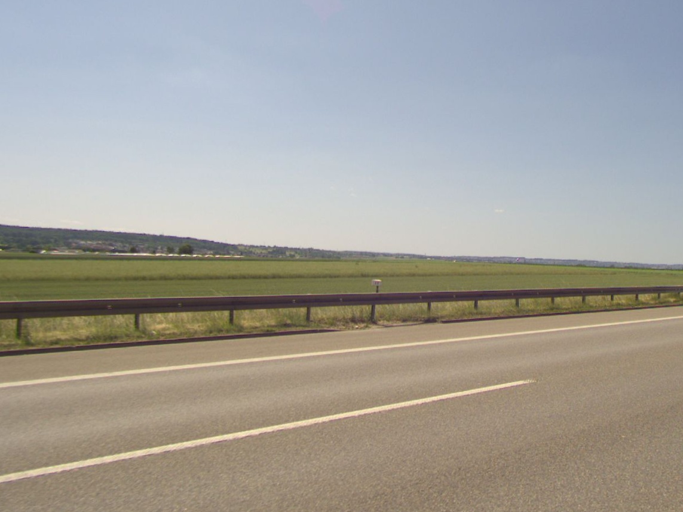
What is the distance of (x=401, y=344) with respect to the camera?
11.7 metres

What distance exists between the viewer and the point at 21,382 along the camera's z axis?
26.2 ft

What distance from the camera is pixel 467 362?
30.5 feet

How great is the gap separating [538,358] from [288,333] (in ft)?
18.7

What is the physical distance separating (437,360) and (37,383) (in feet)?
18.4

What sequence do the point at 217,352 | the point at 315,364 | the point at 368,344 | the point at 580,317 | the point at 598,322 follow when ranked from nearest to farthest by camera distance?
the point at 315,364
the point at 217,352
the point at 368,344
the point at 598,322
the point at 580,317

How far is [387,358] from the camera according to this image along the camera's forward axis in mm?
9867

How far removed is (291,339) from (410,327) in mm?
3716

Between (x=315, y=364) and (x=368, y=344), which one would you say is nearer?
(x=315, y=364)

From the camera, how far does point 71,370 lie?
8927 mm

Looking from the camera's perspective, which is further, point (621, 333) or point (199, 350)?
point (621, 333)

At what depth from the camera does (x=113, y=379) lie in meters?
8.25

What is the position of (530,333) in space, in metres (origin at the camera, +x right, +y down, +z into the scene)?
(4.38, 1.73, 13.29)

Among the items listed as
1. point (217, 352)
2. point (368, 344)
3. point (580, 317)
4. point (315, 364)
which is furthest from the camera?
point (580, 317)

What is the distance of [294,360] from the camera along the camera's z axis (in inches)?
386

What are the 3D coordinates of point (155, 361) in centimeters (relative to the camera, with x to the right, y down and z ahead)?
(-293, 162, 979)

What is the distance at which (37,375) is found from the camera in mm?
8560

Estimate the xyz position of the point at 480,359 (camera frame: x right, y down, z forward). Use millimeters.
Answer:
(2343, 1663, 9709)

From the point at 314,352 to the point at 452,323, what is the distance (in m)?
6.39

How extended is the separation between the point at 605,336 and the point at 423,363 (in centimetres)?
583

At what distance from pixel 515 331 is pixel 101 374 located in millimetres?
9029

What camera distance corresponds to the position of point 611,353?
1010 centimetres

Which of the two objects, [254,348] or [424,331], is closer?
[254,348]
